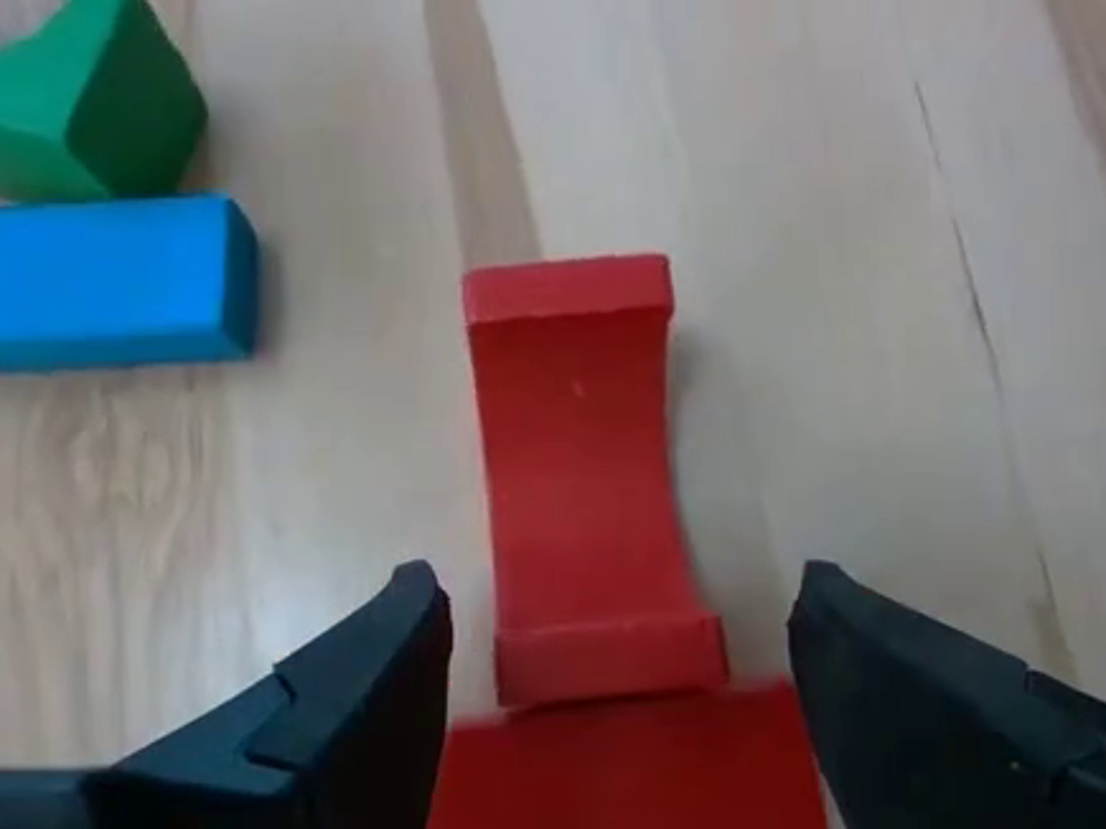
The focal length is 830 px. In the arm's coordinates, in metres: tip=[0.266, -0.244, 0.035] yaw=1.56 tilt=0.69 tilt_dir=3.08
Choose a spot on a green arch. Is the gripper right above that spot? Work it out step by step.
Green arch: pixel (57, 118)
Spot straight below the gripper: (616, 610)
Gap right in the picture ≈ -0.083 m
Gap up in the picture ≈ 0.071 m
Picture right, in the arm's axes = (cos(yaw), sin(yaw)) = (cos(1.56), sin(1.56)) = (0.011, 1.000)
Picture up, in the arm's axes = (-sin(yaw), cos(yaw)) = (-1.000, 0.011)
Move = gap right · picture right + gap up · picture up = -0.083 · (0.011, 1.000) + 0.071 · (-1.000, 0.011) = (-0.072, -0.082) m
Goal = tip + move = (0.266, -0.244) + (-0.072, -0.082) = (0.194, -0.326) m
Distance to move = √((-0.072)² + (-0.082)²) = 0.109 m
Lined up (within 0.02 m)? 0.109 ≥ 0.02, so no
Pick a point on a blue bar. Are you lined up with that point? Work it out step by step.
Blue bar: pixel (44, 288)
Spot straight below the gripper: (616, 610)
Gap right in the picture ≈ -0.090 m
Gap up in the picture ≈ 0.052 m
Picture right, in the arm's axes = (cos(yaw), sin(yaw)) = (cos(1.56), sin(1.56)) = (0.011, 1.000)
Picture up, in the arm's axes = (-sin(yaw), cos(yaw)) = (-1.000, 0.011)
Move = gap right · picture right + gap up · picture up = -0.090 · (0.011, 1.000) + 0.052 · (-1.000, 0.011) = (-0.053, -0.089) m
Goal = tip + move = (0.266, -0.244) + (-0.053, -0.089) = (0.213, -0.333) m
Distance to move = √((-0.053)² + (-0.089)²) = 0.104 m
Lined up (within 0.02 m)? 0.104 ≥ 0.02, so no
